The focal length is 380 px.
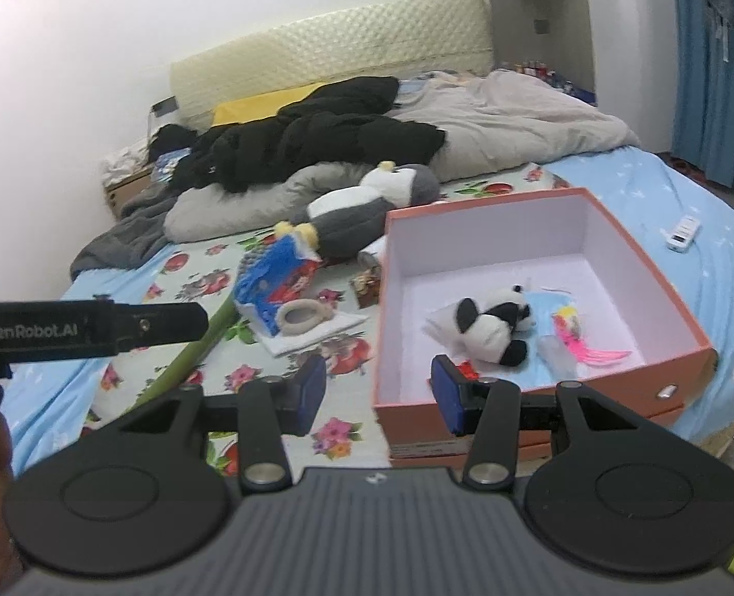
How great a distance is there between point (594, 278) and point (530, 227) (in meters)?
0.129

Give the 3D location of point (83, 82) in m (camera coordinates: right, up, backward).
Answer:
(-1.544, 1.115, -1.371)

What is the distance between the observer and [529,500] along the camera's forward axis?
0.049m

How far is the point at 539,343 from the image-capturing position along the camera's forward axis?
42.8cm

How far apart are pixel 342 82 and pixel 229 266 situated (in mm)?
706

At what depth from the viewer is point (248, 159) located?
34.32 inches

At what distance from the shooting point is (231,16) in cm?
160.9

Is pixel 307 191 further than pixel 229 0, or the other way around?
pixel 229 0

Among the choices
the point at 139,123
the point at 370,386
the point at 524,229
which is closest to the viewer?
the point at 370,386

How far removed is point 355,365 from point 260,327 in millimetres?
175

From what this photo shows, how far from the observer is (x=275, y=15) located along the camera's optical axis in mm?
1644

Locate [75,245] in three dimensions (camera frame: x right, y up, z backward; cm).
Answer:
(-143.9, 23.0, -146.3)

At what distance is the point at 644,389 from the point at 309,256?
47.2 centimetres

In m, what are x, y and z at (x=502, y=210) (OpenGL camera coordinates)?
(0.200, 0.128, -0.528)

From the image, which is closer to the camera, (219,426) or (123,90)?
(219,426)

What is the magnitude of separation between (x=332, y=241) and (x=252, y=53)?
172.3cm

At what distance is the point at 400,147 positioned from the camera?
764 mm

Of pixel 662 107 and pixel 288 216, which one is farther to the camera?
pixel 662 107

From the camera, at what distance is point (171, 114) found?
1.881 metres

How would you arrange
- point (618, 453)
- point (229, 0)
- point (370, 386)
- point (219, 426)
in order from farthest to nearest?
point (229, 0), point (370, 386), point (219, 426), point (618, 453)

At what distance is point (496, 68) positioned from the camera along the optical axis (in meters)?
1.828

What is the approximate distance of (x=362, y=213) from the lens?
0.630 metres

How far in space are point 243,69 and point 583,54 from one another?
186.9 centimetres
